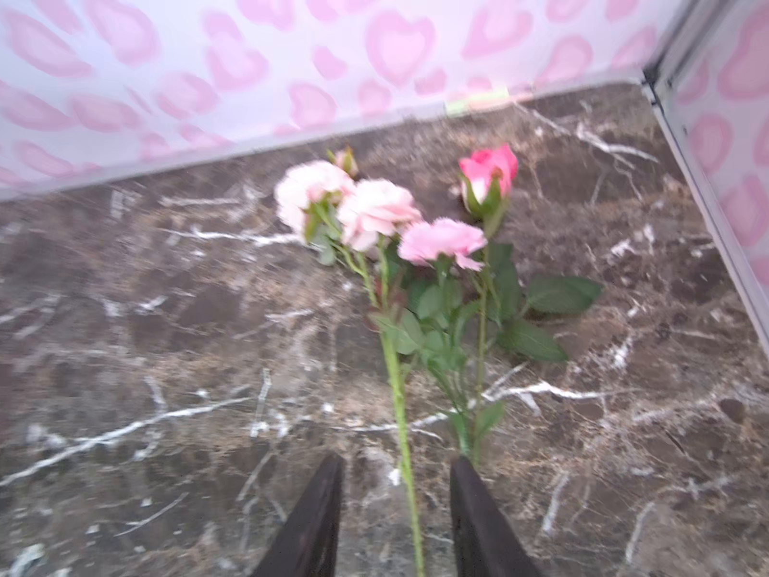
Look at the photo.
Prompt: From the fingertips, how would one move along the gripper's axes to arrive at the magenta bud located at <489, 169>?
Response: You'd move 0.082 meters to the right, 0.049 meters up and 0.237 meters forward.

